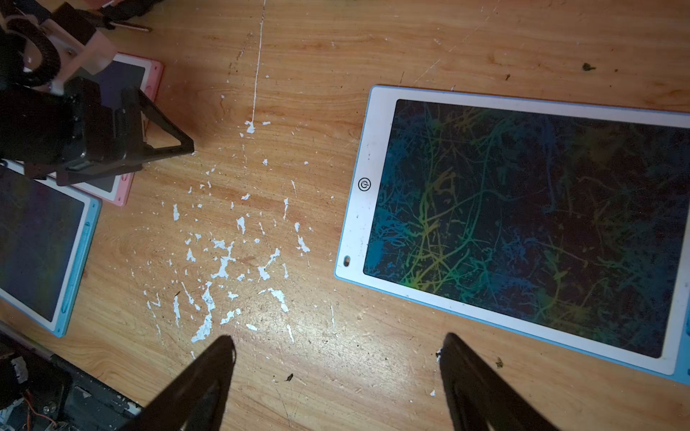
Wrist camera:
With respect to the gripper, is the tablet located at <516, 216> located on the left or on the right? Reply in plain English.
From the hand's current position, the tablet located at <516, 216> is to the right.

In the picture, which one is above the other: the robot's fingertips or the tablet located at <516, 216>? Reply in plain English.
In the picture, the tablet located at <516, 216> is above the robot's fingertips.

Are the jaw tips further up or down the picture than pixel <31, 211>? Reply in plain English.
In the picture, the jaw tips appear further down.

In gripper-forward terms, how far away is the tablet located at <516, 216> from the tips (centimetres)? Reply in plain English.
Along the tool axis, the tablet located at <516, 216> sits beyond the tool tip by 12.6 cm.

